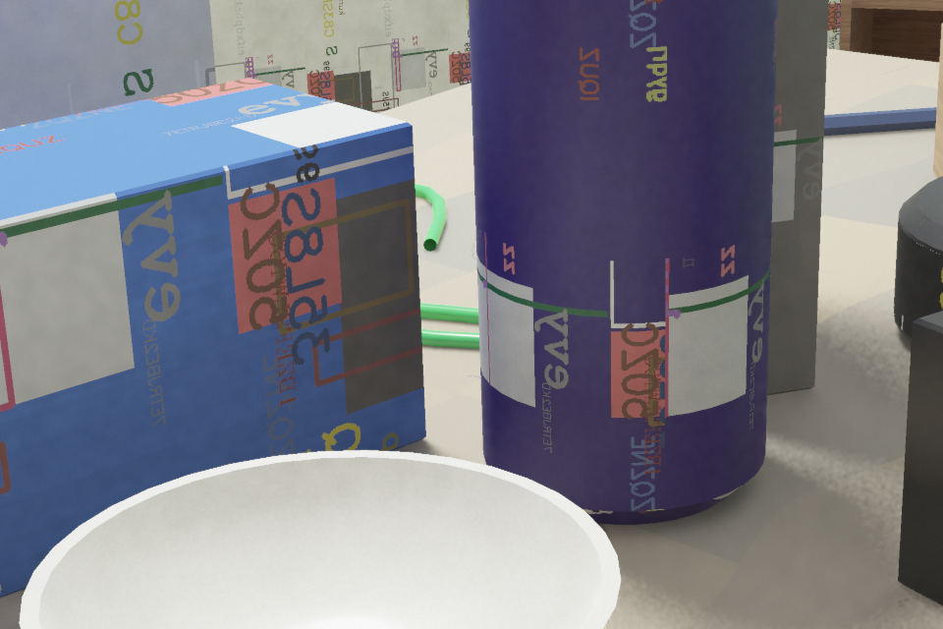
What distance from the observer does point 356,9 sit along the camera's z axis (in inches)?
138.18

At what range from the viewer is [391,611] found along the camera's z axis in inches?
13.24

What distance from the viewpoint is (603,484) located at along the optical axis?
37.0cm

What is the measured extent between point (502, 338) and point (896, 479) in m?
0.093

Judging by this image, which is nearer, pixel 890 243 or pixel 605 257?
pixel 605 257

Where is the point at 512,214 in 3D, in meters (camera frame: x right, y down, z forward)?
(0.008, -0.019, 0.360)

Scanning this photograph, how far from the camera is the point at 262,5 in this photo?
342.9 cm

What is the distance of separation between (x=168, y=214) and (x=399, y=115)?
344 mm

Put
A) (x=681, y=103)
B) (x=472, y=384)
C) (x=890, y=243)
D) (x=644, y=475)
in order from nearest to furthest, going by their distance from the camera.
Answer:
1. (x=681, y=103)
2. (x=644, y=475)
3. (x=472, y=384)
4. (x=890, y=243)

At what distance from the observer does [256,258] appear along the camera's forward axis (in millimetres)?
377

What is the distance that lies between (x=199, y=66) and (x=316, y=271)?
0.365ft

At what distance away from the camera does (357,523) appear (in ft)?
1.129

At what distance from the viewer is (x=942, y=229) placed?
44.2 centimetres

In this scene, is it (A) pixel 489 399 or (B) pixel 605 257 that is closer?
(B) pixel 605 257

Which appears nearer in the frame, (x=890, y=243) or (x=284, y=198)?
(x=284, y=198)

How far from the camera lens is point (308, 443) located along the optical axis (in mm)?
399

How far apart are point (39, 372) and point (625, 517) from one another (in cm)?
12.0

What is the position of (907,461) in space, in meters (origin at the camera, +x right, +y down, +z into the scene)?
(0.081, 0.027, 0.342)

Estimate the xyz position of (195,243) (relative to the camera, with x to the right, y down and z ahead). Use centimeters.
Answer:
(-5.5, -1.4, 36.6)

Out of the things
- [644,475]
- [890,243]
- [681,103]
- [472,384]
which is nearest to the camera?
[681,103]

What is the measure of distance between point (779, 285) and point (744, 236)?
0.071 m

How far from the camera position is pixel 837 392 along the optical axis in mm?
439

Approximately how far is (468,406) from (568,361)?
0.079 meters
